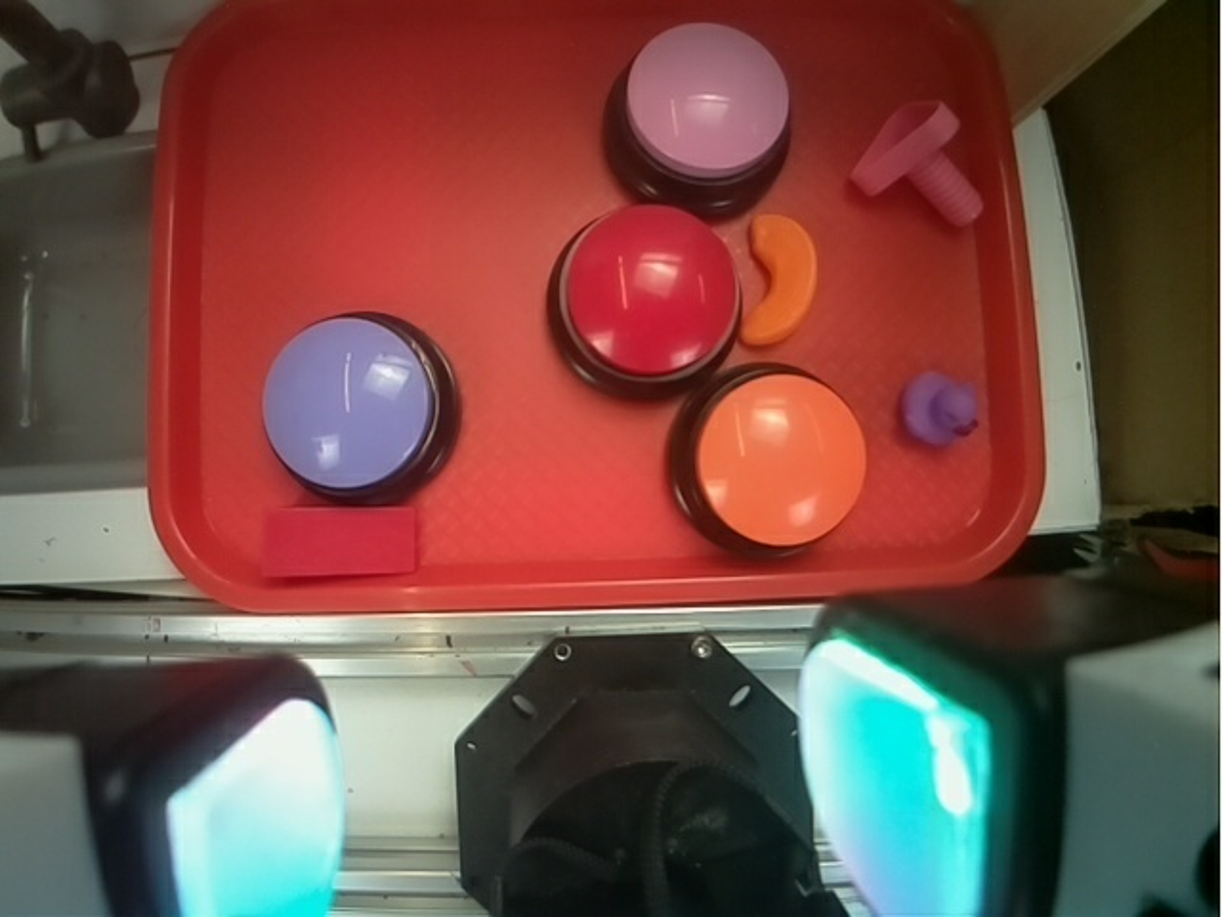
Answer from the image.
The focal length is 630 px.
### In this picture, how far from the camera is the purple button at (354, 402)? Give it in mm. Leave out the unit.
266

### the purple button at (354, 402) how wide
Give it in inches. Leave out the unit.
3

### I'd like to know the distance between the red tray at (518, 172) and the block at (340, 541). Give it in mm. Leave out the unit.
193

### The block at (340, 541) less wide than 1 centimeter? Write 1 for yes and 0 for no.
0

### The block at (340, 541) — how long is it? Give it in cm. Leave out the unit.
7

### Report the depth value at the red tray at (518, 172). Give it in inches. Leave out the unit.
12

